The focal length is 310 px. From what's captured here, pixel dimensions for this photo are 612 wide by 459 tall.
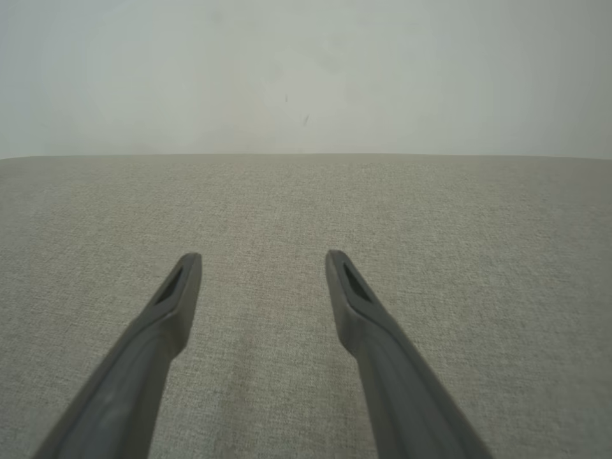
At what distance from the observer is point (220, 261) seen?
0.716 feet

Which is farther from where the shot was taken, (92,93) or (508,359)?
(92,93)

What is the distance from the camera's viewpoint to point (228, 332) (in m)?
0.172

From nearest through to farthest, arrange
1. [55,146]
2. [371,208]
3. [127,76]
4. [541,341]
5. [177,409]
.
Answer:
[177,409], [541,341], [371,208], [127,76], [55,146]

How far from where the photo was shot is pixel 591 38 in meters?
0.429

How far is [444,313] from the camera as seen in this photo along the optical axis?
181 millimetres

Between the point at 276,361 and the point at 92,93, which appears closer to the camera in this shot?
the point at 276,361

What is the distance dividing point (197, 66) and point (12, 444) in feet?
1.753

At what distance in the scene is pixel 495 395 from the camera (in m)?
0.146

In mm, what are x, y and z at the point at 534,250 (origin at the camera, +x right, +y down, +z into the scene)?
(158, 15, 228)

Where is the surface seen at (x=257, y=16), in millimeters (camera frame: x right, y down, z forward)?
(-71, -308, 467)

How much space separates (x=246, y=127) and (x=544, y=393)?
52.6 cm

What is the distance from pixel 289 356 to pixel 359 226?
4.81 inches

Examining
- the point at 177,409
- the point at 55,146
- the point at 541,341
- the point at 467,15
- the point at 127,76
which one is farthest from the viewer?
the point at 55,146

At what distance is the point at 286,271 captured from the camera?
20.8 centimetres

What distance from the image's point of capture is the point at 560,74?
455 mm

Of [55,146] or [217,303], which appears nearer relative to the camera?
[217,303]

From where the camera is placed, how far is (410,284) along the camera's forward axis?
0.653ft

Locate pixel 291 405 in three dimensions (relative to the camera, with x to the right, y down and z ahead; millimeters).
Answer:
(-6, 83, 142)

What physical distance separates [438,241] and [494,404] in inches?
4.55

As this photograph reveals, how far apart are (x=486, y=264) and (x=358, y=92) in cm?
37.3

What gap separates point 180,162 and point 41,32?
0.414m

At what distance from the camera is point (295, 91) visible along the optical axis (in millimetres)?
514
